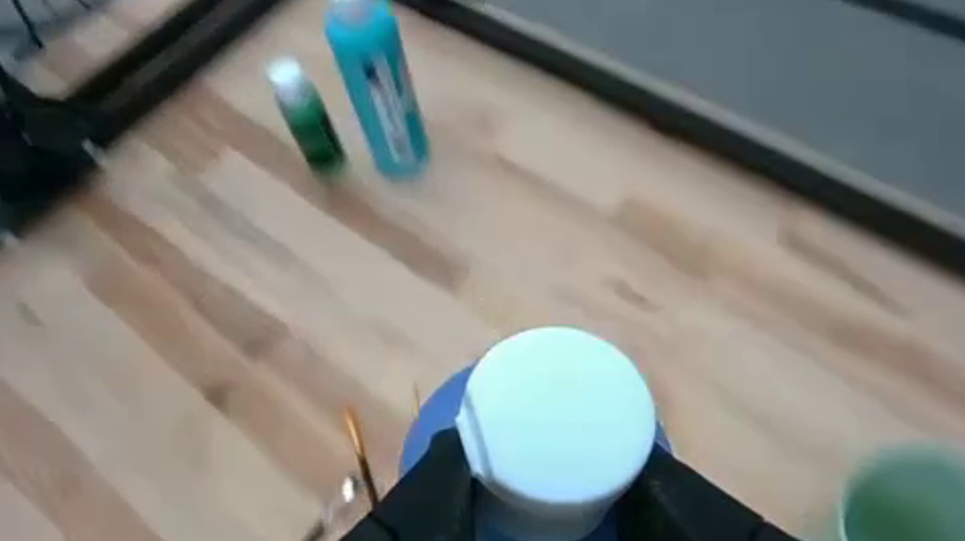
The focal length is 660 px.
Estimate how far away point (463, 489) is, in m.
0.084
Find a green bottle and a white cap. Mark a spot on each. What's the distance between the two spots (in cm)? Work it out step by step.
Green bottle: pixel (292, 88), depth ≈ 49.5 cm
White cap: pixel (558, 408), depth ≈ 9.5 cm
Difference in the image plane ≈ 25.8 cm
Depth difference = 49.5 - 9.5 = 40.0 cm
Total distance = √(difference in the image plane² + depth difference²) = √(25.8² + 40.0²) = 47.6 cm
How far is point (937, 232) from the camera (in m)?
0.474
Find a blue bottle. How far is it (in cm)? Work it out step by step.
Position in the image: (365, 43)
Edge pixels: (346, 86), (407, 70)
Size in the image = √((407 - 346)² + (86 - 70)²) = 63 px
Physical size ≈ 4.6 cm
Distance = focal length · physical size / size in the image = 660 · 4.6 / 63 = 48.2 cm
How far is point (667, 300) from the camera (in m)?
0.487
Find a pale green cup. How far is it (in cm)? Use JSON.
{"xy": [933, 523], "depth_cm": 34.0}
